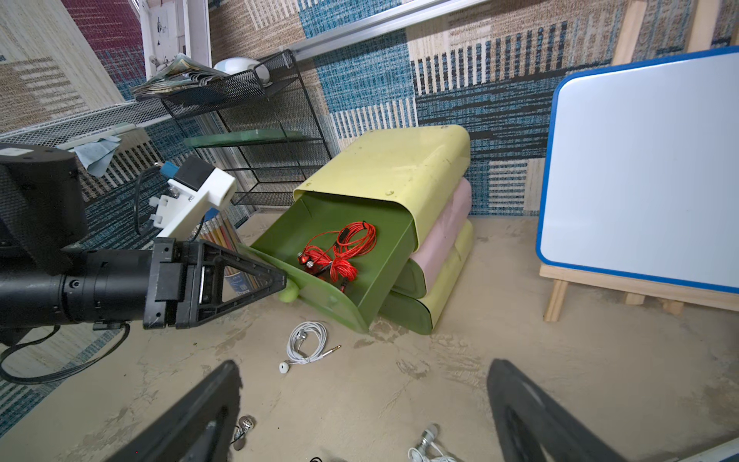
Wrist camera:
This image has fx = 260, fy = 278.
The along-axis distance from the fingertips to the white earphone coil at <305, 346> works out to 250 millimetres.
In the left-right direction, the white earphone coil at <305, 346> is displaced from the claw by 104 millimetres left.
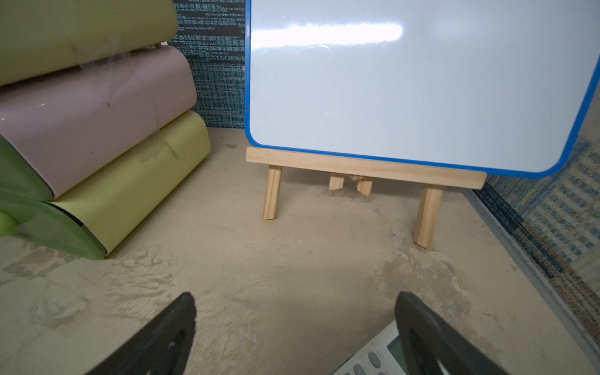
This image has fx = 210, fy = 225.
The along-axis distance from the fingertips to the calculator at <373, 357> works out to 24 millimetres.
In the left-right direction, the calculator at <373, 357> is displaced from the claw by 56 millimetres right.
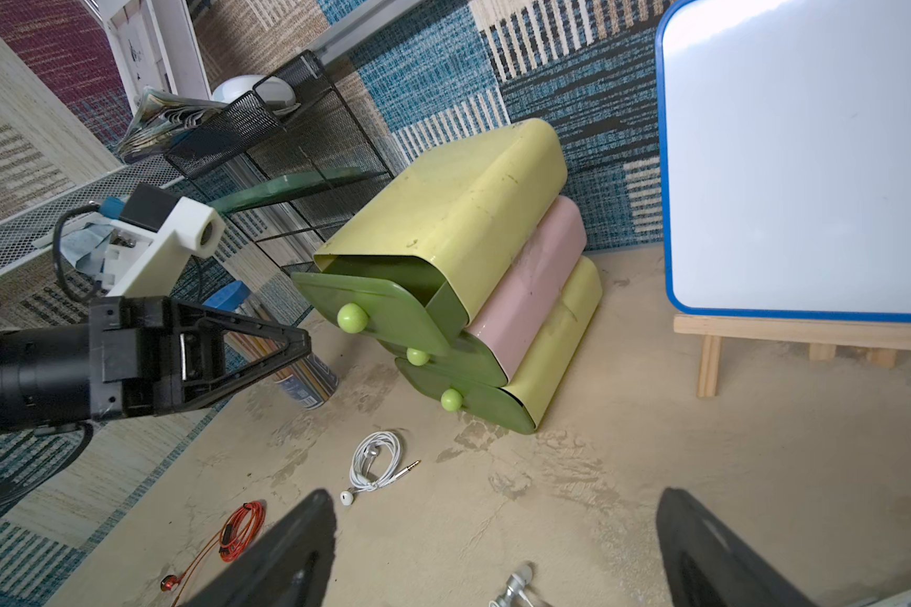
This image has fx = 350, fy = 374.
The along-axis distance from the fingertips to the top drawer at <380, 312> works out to 192 millimetres.
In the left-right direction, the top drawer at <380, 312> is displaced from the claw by 97 millimetres left.
